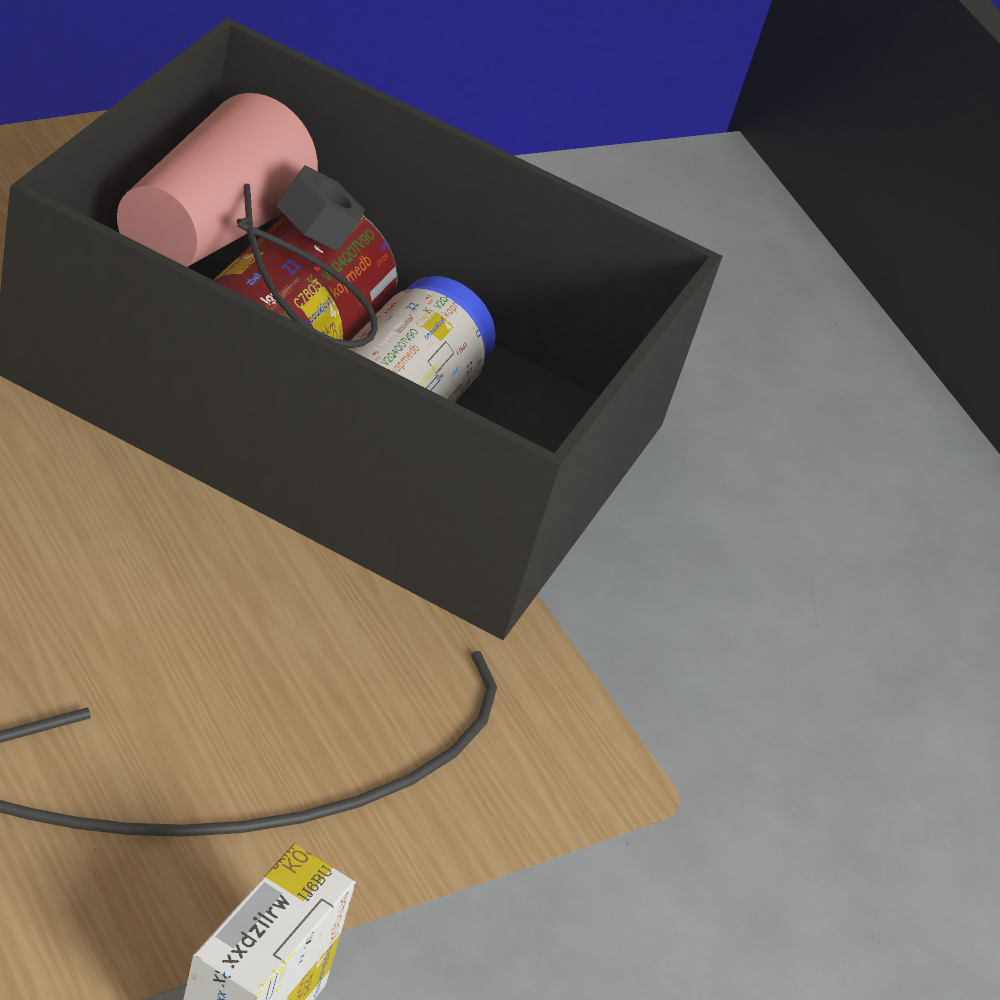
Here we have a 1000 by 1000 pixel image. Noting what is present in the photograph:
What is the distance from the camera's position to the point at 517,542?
1.115m

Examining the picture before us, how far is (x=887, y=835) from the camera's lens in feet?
3.679

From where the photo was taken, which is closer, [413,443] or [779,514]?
[413,443]

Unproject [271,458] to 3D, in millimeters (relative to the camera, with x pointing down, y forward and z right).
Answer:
(-20, 1158, -112)

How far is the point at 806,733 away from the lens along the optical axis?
3.798 ft

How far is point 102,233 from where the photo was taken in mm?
1123

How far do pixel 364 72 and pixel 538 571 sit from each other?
1.621 meters

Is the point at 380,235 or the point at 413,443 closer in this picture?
the point at 413,443

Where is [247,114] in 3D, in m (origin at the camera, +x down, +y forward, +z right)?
(-0.202, 1.237, -0.132)

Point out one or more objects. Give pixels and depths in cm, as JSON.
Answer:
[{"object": "box", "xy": [276, 935], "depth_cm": 91.5}]

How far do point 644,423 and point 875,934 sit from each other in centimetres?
30.4

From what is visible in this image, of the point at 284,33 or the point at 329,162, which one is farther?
the point at 284,33

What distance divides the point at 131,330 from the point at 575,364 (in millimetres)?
264

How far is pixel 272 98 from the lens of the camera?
125.1cm

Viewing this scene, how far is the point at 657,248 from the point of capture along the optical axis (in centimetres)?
122.7

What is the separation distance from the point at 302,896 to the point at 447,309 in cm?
39.5

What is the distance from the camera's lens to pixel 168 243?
3.911ft

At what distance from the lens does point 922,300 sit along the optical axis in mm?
1386
